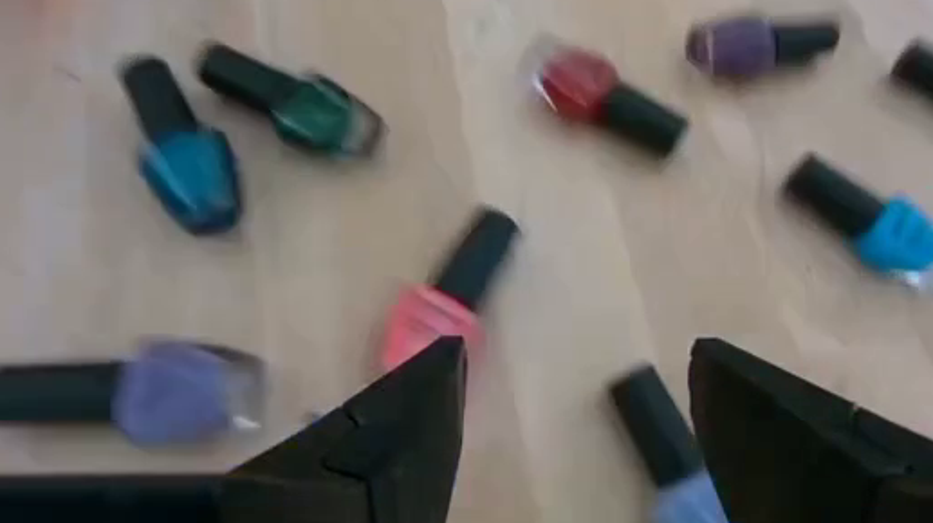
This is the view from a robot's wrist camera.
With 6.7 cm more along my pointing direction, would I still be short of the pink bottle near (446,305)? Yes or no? No
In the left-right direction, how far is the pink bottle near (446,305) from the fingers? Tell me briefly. Estimate: 3.0 cm left.
